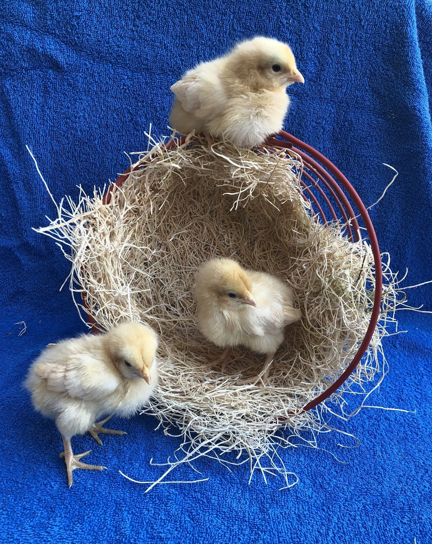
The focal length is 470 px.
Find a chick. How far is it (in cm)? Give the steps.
Pixel: (94, 383)
Edges: (53, 419), (151, 329)
Apparent size = sqrt((151 - 53)^2 + (419 - 329)^2) = 133 px
Physical size: about 7.5 cm
Distance = focal length * physical size / apparent size = 470 * 7.5 / 133 = 26.5 cm
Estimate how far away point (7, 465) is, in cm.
27.8
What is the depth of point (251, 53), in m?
0.28
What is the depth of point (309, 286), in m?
0.32
